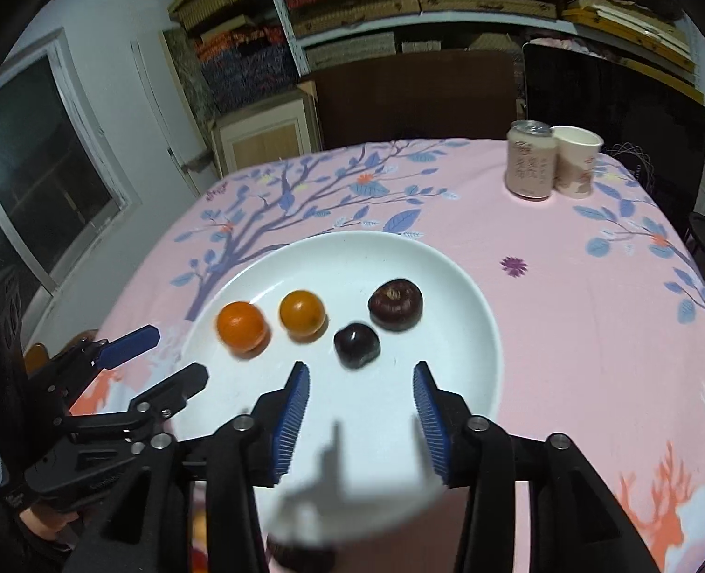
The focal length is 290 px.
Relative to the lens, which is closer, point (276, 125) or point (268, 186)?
point (268, 186)

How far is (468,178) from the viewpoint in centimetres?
35.1

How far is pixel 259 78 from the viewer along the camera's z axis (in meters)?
1.120

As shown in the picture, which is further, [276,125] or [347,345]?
[276,125]

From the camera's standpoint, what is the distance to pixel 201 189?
138.7cm

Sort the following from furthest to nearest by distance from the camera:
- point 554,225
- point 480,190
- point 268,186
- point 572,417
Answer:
point 268,186
point 480,190
point 554,225
point 572,417

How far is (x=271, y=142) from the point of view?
3.983ft

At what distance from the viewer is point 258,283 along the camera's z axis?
10.94 inches

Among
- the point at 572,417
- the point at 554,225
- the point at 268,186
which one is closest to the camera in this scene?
the point at 572,417

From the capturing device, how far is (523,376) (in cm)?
17.4

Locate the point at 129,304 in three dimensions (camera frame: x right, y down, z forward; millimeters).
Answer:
(-359, 25, 360)

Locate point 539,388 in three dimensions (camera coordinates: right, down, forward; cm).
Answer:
(13.3, 7.2, 16.4)

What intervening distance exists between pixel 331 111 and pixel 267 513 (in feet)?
4.335

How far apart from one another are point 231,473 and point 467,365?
6.38 inches

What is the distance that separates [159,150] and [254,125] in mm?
507

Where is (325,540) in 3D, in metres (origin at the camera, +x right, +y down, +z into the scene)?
(-0.016, 0.136, 0.109)

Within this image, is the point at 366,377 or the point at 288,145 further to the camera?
the point at 288,145

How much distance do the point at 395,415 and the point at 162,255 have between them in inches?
18.48

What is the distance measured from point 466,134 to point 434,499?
1.219 metres

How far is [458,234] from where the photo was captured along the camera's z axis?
0.947 ft

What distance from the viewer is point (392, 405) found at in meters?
0.183

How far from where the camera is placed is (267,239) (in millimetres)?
366

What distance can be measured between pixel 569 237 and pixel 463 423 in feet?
0.925
